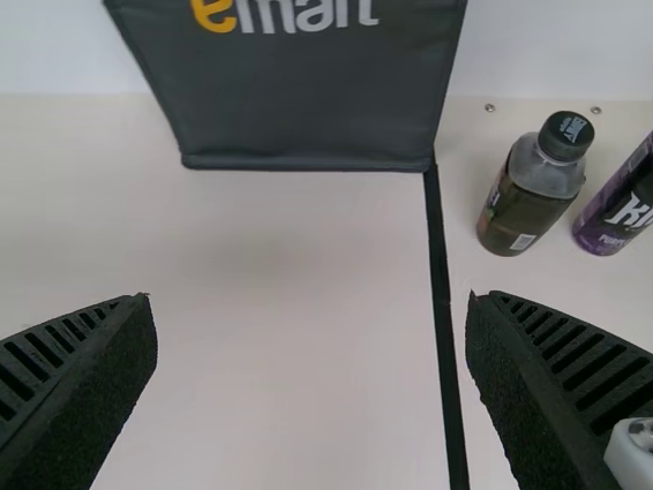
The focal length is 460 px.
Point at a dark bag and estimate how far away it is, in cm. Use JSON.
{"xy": [333, 85], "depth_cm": 43.3}
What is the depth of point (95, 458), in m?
0.086
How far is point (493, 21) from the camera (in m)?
0.505
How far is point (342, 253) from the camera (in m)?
0.493
